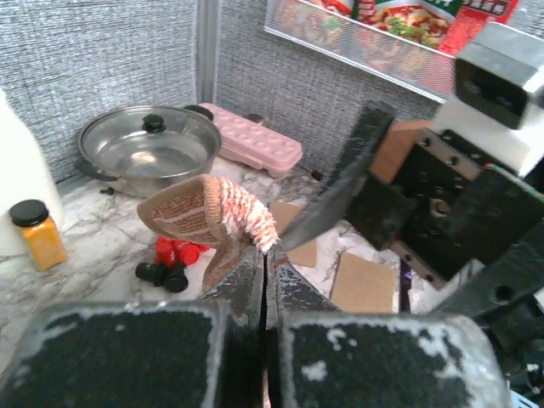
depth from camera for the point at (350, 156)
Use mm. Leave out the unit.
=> 221
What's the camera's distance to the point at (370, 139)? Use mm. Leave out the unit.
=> 212
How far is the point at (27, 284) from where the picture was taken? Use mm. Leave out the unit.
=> 478
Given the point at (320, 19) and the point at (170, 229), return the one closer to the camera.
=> point at (170, 229)
